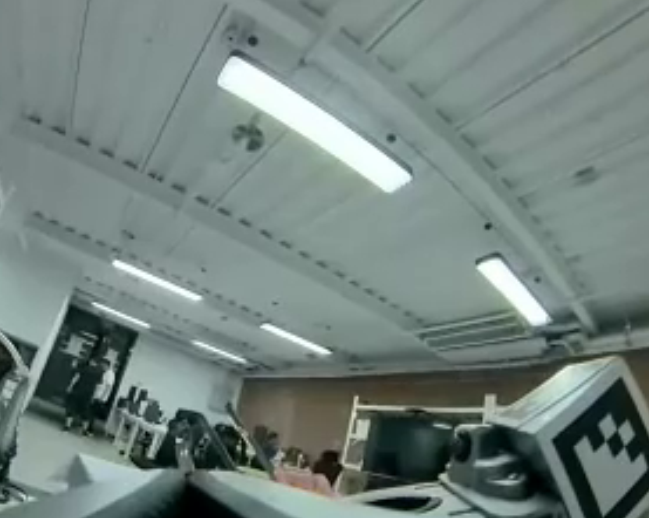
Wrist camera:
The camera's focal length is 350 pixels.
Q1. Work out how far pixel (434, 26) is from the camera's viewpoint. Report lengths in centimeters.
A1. Approx. 165.5 cm.

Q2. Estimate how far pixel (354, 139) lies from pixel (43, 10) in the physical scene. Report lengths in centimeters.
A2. Approx. 199.1 cm.

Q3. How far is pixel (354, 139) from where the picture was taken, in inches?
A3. Approx. 73.1 in.

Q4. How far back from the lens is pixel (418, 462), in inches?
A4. Approx. 156.1 in.

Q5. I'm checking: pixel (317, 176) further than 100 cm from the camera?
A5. Yep.

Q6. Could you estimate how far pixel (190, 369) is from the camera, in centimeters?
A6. Approx. 423.0 cm.

